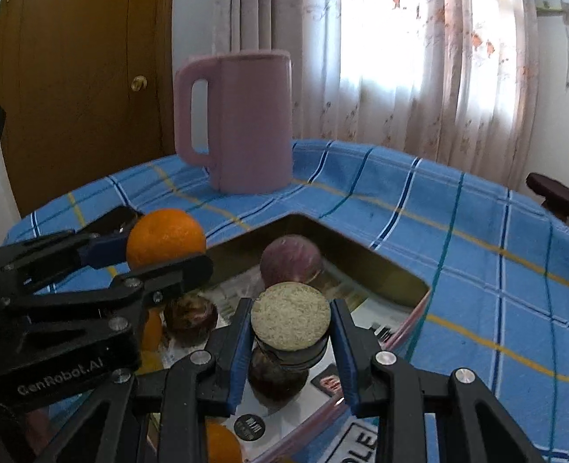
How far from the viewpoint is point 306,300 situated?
0.109m

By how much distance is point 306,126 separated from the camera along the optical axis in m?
1.025

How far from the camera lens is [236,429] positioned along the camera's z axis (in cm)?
12.9

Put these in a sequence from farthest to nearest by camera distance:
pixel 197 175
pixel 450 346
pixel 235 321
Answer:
1. pixel 197 175
2. pixel 450 346
3. pixel 235 321

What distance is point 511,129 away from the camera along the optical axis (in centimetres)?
133.9

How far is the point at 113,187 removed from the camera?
0.376 metres

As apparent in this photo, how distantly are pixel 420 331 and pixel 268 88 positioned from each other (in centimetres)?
34.2

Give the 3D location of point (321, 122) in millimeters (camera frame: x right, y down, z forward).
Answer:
(145, -437, 1018)

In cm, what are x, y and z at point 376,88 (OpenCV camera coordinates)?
(41.2, -64.8, 105.1)

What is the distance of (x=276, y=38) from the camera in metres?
0.814

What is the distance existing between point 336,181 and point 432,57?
3.742 ft

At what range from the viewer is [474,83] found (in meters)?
1.123

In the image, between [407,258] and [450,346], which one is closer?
[450,346]

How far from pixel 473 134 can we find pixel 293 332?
1.808 m

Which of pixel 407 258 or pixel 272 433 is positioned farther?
pixel 407 258

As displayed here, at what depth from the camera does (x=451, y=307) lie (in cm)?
20.6

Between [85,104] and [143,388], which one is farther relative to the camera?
[85,104]

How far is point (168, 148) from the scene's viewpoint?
3.228 ft

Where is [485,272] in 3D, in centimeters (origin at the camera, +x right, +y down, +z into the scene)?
(22.7, 4.5, 24.3)

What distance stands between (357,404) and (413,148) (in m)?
1.429

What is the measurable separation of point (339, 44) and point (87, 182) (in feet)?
3.603

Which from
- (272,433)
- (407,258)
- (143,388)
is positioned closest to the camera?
(143,388)

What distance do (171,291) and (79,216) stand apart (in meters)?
0.338
